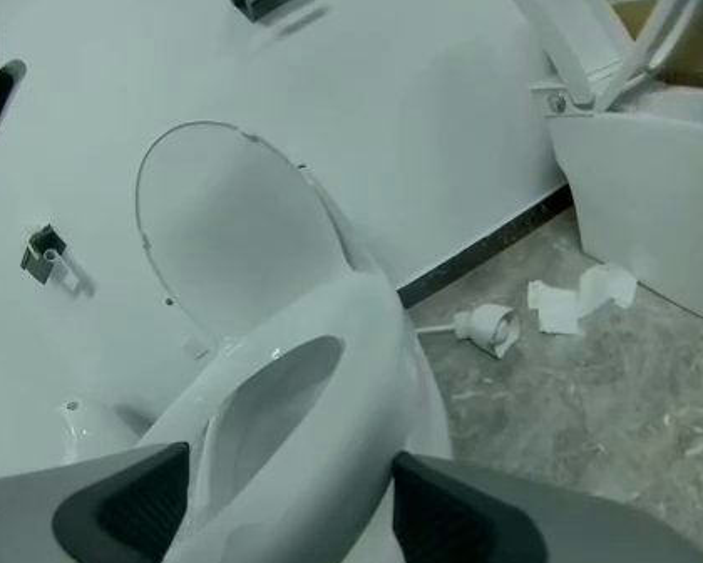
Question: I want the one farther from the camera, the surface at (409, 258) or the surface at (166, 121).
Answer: the surface at (409, 258)

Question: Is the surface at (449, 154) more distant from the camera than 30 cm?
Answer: yes

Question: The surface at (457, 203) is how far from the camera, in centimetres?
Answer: 81.4 cm

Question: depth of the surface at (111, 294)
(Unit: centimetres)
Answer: 66.6 cm

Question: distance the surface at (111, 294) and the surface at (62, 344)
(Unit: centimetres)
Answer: 51.1 cm

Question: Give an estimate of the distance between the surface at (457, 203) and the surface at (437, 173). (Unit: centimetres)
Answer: 12.0 cm

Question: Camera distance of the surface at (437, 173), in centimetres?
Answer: 76.2 cm

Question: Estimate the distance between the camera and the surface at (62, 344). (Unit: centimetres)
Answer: 66.7 cm

